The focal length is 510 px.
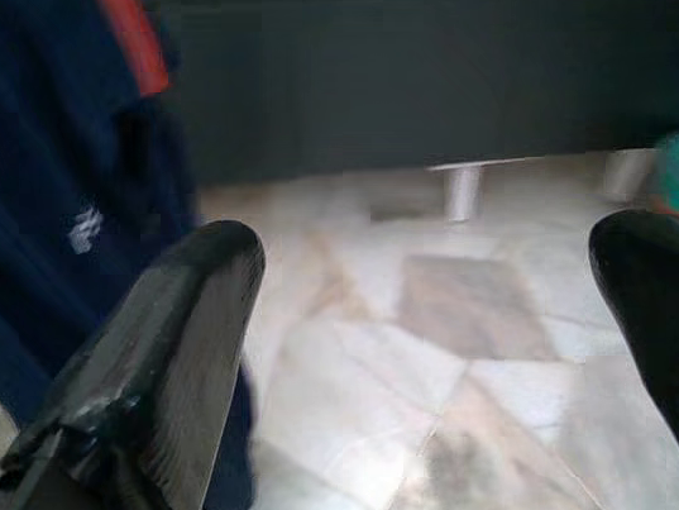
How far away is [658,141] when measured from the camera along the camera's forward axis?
0.950m

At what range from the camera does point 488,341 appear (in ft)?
3.013

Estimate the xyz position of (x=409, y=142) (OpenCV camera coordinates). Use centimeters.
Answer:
(12.4, -20.0, 90.4)

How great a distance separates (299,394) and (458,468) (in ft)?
0.905

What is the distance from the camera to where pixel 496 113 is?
88.0cm

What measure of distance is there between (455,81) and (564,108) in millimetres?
208

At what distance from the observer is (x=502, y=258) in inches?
41.75

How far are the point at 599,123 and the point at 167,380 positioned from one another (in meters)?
1.012

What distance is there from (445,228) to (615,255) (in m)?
1.059

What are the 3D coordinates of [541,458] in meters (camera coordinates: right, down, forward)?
(0.305, 0.306, 0.769)

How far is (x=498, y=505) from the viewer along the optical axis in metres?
0.723

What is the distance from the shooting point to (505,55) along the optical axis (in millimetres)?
823

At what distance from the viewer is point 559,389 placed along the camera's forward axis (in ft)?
2.786

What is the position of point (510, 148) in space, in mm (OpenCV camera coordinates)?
(314, -195, 932)

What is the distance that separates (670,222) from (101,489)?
93mm

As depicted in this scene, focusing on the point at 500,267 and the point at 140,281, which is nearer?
the point at 140,281

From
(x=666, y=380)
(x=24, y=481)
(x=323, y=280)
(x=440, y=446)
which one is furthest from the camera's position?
(x=323, y=280)

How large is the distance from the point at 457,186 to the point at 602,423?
1.712ft

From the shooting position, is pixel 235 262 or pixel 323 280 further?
pixel 323 280

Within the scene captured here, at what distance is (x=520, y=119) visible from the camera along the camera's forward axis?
89.3 centimetres

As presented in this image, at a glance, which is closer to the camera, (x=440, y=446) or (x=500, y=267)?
(x=440, y=446)

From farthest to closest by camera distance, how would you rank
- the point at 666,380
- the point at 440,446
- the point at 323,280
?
1. the point at 323,280
2. the point at 440,446
3. the point at 666,380

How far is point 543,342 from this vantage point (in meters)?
0.913
